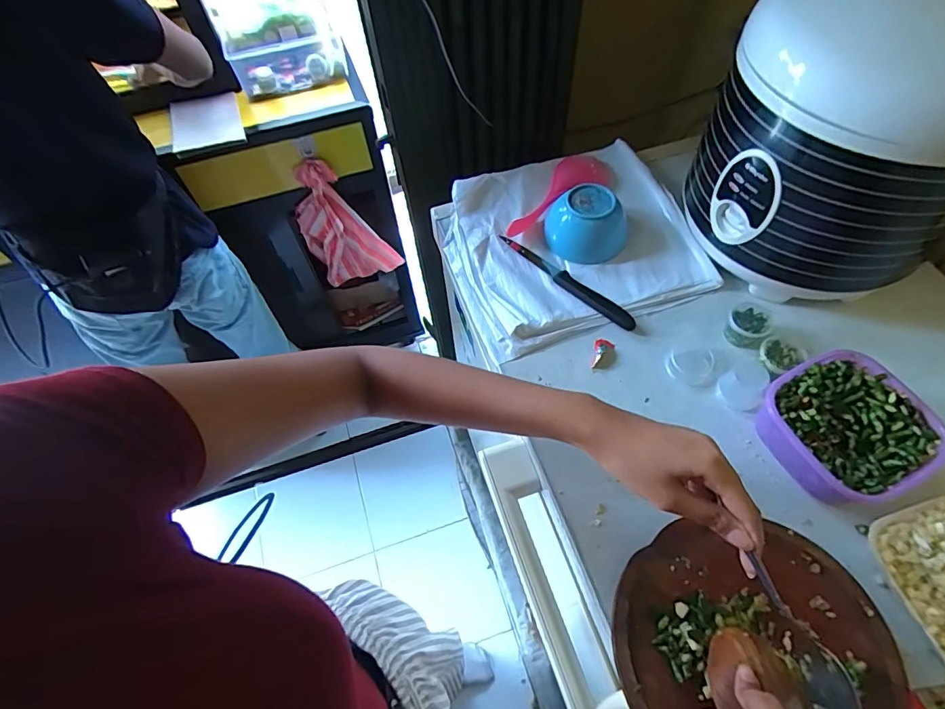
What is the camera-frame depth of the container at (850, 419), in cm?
42.5
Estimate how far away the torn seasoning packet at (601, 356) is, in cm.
51.1
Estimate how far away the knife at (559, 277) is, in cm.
56.2
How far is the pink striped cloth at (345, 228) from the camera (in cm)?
115.0
